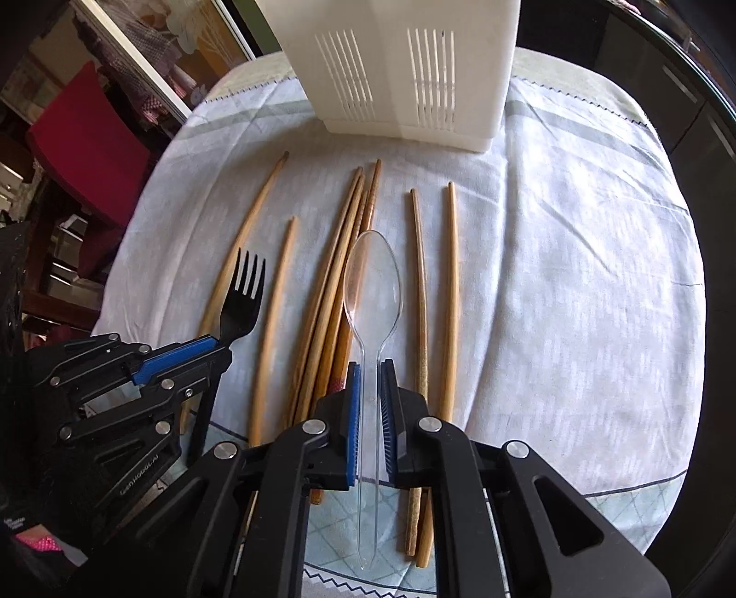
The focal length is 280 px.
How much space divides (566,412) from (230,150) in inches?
13.41

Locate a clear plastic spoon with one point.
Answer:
(373, 281)

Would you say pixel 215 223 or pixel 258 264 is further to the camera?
pixel 215 223

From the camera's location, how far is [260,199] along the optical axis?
0.20 m

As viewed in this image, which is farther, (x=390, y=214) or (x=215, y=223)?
(x=215, y=223)

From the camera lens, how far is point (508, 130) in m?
0.17

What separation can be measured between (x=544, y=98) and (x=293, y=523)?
322 millimetres

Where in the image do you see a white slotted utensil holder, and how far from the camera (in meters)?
[405,74], 0.122 meters

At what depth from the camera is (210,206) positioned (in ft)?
0.69

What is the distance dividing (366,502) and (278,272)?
5.98 inches

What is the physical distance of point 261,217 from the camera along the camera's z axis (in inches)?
7.58

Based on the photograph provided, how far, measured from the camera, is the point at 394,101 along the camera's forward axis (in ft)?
0.48

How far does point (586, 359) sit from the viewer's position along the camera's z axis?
0.413ft

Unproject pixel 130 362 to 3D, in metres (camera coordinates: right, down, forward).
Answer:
(-0.132, 0.033, 0.116)

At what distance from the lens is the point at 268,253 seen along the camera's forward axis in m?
0.18

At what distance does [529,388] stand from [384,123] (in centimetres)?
19.4

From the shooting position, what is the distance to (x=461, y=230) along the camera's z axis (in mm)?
159

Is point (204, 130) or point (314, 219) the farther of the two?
point (204, 130)

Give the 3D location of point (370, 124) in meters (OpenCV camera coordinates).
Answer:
(0.004, -0.130, 0.178)
